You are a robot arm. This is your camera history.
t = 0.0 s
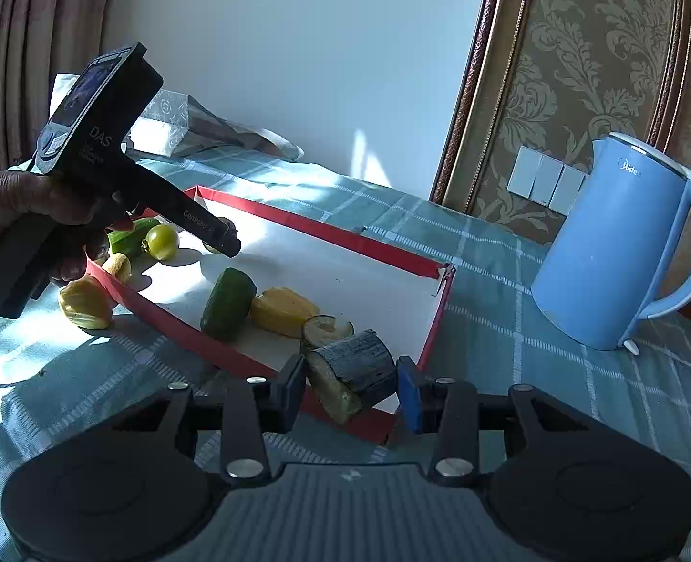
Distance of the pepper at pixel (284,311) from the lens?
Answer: 10.5 in.
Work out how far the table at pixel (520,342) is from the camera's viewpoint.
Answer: 12.8 in.
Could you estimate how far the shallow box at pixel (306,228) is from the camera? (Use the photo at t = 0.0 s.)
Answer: 14.9 in.
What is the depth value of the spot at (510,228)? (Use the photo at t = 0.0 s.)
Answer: 24.6 in.
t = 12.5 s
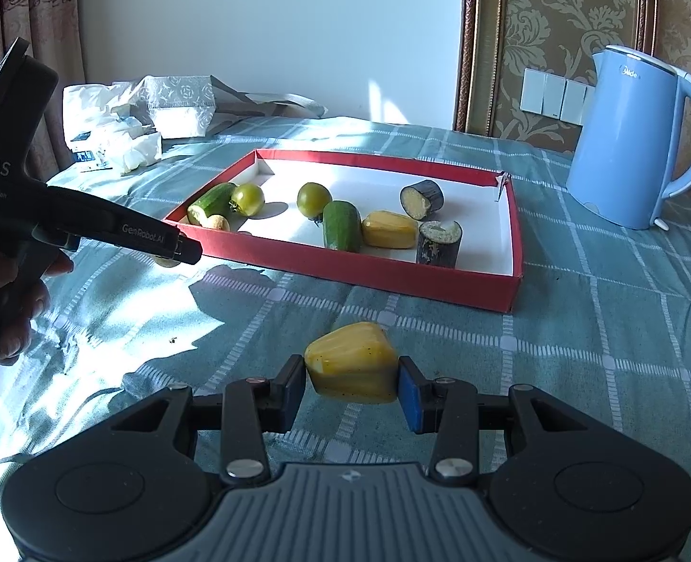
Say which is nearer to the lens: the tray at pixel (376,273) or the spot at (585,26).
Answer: The tray at pixel (376,273).
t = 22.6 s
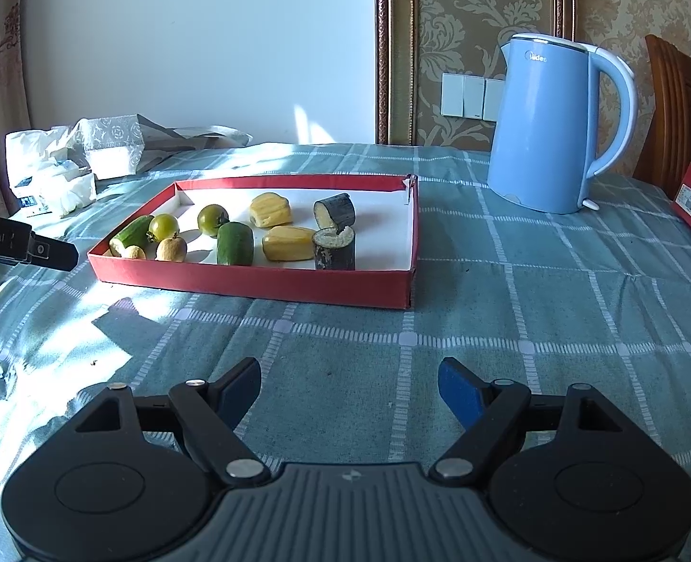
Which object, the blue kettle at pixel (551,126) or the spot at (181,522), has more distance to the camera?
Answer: The blue kettle at pixel (551,126).
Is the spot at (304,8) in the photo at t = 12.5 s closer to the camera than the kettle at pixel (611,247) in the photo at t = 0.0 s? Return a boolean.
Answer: False
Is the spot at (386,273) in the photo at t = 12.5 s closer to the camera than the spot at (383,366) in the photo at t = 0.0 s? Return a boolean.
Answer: False
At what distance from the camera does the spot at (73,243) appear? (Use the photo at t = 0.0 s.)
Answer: 7.0 in.
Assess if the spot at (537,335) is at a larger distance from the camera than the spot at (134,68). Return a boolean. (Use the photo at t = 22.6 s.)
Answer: False
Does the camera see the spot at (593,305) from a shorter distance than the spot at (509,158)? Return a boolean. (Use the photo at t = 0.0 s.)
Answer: True
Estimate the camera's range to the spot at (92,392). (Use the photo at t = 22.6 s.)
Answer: 7.9 in.
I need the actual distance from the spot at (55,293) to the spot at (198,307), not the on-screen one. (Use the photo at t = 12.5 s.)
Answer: 7.0 in.
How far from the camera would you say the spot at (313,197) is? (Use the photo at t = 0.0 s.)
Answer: 20.5 in.
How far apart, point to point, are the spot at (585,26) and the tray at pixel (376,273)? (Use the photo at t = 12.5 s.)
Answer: 26.3 in.
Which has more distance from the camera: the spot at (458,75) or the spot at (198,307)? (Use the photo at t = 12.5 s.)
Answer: The spot at (458,75).
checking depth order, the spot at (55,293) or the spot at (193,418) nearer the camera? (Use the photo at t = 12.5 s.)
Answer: The spot at (193,418).
